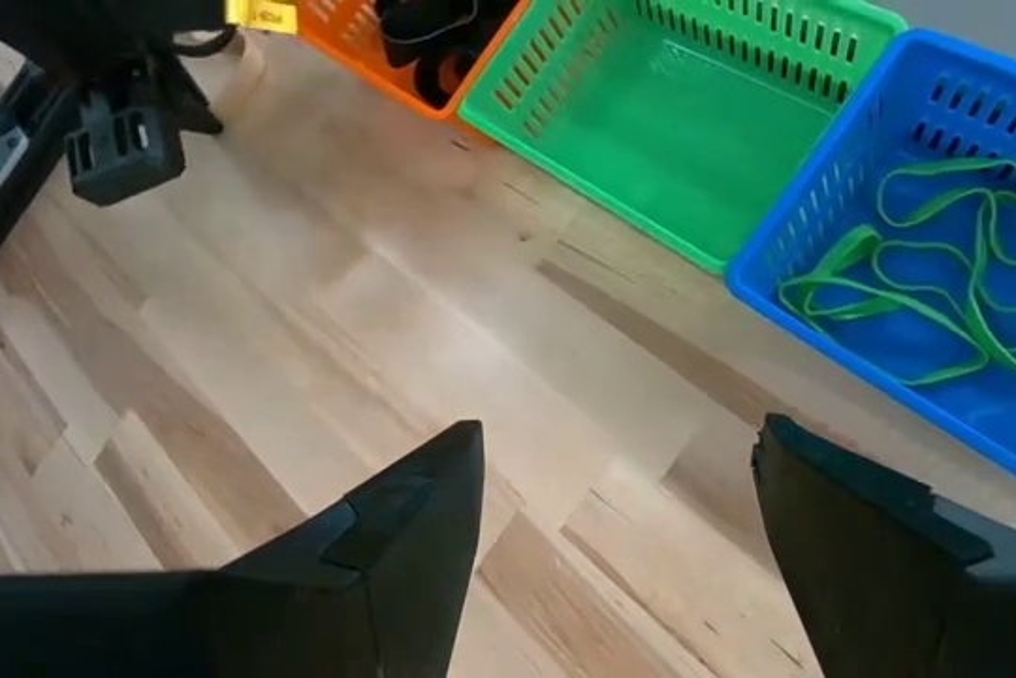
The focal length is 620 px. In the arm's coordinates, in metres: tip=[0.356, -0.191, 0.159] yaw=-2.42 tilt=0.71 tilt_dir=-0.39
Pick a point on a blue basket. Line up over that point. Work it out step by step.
Blue basket: at (947, 102)
Where the gripper would land: (735, 480)
Error right in the picture ≈ 0.090 m
Error up in the picture ≈ 0.133 m
Picture right, in the arm's axes = (cos(yaw), sin(yaw)) = (cos(-2.42), sin(-2.42)) = (-0.751, -0.661)
Picture up, in the arm's axes = (-sin(yaw), cos(yaw)) = (0.661, -0.751)
Move = error right * picture right + error up * picture up = 0.090 * (-0.751, -0.661) + 0.133 * (0.661, -0.751) = (0.020, -0.159) m
Target = tip + move = (0.356, -0.191) + (0.020, -0.159) = (0.376, -0.350) m
Distance to move = sqrt(0.020^2 + (-0.159)^2) = 0.160 m
Already lined up (within 0.02 m)? 0.160 >= 0.02, so no
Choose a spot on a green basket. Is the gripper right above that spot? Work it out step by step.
Green basket: at (666, 100)
Where the gripper would land: (735, 480)
Error right in the picture ≈ -0.019 m
Error up in the picture ≈ 0.182 m
Picture right, in the arm's axes = (cos(yaw), sin(yaw)) = (cos(-2.42), sin(-2.42)) = (-0.751, -0.661)
Picture up, in the arm's axes = (-sin(yaw), cos(yaw)) = (0.661, -0.751)
Move = error right * picture right + error up * picture up = -0.019 * (-0.751, -0.661) + 0.182 * (0.661, -0.751) = (0.135, -0.124) m
Target = tip + move = (0.356, -0.191) + (0.135, -0.124) = (0.491, -0.315) m
Distance to move = sqrt(0.135^2 + (-0.124)^2) = 0.183 m
Lined up (within 0.02 m)? 0.183 >= 0.02, so no
